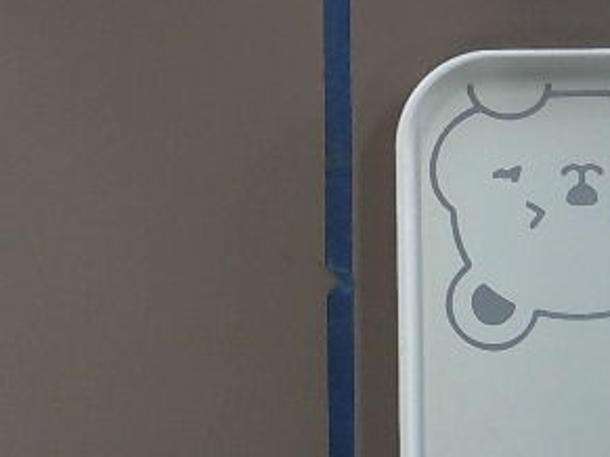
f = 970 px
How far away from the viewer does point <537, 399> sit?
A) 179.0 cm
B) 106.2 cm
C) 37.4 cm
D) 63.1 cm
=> C) 37.4 cm
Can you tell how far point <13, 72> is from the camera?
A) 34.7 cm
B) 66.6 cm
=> A) 34.7 cm
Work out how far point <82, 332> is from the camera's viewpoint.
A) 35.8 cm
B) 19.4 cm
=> A) 35.8 cm
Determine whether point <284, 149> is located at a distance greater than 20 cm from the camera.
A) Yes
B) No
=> A) Yes
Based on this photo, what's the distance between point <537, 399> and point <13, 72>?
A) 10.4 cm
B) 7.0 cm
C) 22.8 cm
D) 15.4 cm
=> C) 22.8 cm
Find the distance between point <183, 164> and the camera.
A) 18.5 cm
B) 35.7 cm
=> B) 35.7 cm
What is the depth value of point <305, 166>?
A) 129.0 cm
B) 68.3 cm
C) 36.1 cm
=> C) 36.1 cm
